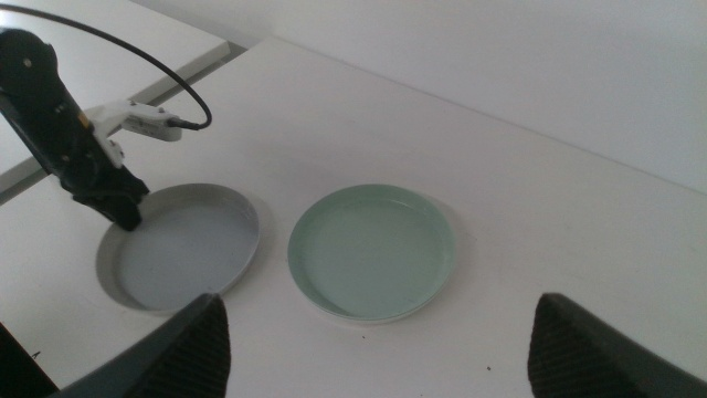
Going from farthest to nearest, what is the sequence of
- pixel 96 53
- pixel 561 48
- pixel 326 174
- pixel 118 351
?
pixel 96 53 → pixel 326 174 → pixel 561 48 → pixel 118 351

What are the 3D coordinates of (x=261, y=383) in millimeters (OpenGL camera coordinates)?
(-88, -176, -476)

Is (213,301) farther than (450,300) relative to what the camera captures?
No

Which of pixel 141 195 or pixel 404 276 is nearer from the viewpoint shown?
pixel 404 276

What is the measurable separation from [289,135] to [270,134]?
0.099 feet

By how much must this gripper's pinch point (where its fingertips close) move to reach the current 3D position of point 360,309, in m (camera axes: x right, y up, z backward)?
(0.000, -0.083, -0.397)

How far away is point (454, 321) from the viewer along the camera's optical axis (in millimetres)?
503

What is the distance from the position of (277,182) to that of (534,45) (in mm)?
359

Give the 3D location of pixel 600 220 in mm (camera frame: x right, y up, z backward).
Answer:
(282, -26, -574)

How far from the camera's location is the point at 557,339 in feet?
0.343

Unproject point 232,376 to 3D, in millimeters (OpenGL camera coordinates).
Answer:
(-117, -172, -483)

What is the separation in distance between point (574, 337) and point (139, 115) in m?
0.533

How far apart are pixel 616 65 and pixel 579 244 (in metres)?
0.200

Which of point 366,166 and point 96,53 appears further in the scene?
point 96,53

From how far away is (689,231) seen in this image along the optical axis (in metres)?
0.553

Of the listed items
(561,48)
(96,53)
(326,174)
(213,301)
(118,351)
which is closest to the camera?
(213,301)

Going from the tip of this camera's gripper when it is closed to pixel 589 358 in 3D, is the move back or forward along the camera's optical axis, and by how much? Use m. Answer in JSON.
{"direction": "back", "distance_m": 0.027}

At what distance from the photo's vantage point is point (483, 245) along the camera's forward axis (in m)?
0.562

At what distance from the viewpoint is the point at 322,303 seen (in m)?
0.512

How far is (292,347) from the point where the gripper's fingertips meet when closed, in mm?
403

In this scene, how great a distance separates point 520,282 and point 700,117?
25.6 centimetres

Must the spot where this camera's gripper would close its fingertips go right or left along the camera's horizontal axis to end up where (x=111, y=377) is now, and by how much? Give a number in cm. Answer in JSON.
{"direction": "left", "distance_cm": 4.5}

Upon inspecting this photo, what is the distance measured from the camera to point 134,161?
0.707 m

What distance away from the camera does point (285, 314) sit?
0.523 metres

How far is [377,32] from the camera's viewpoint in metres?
0.761

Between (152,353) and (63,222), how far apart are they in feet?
2.108

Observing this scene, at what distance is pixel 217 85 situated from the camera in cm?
81.6
